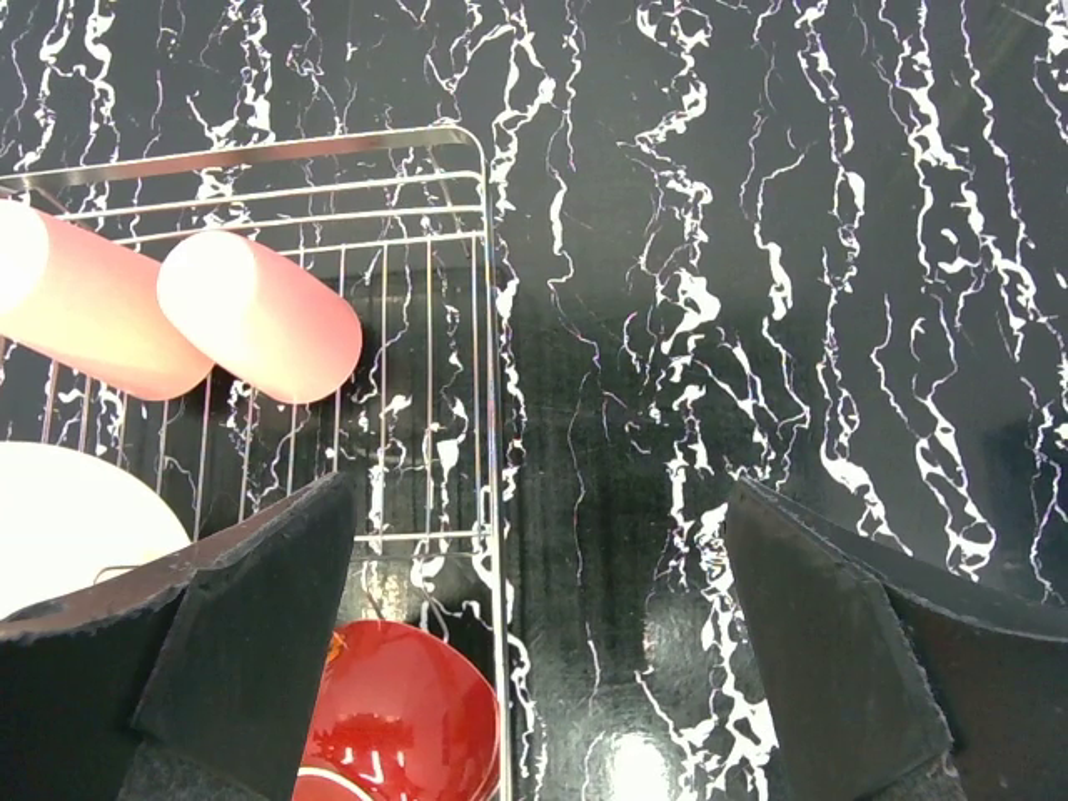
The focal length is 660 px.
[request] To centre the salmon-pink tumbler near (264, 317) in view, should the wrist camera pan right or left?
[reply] left
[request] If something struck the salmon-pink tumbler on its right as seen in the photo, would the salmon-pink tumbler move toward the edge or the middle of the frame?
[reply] the edge
